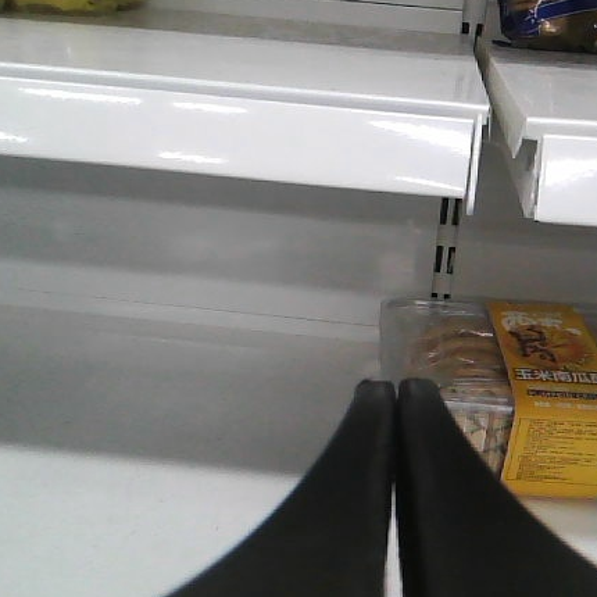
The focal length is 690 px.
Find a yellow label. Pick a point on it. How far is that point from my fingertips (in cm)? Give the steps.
Where the fingertips would meet: pixel (395, 428), depth ≈ 12.0 cm
Yellow label: pixel (569, 418), depth ≈ 44.2 cm
Forward = object depth - fingertip depth = 44.2 - 12.0 = 32.2 cm
Right of the fingertips ≈ 11.2 cm
Down from the fingertips ≈ 7.3 cm
Distance = √(forward² + right² + down²) = √(32.2² + 11.2² + 7.3²) = 34.9 cm
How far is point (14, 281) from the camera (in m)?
0.697
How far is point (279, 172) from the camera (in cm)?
25.0
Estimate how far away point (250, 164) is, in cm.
25.1
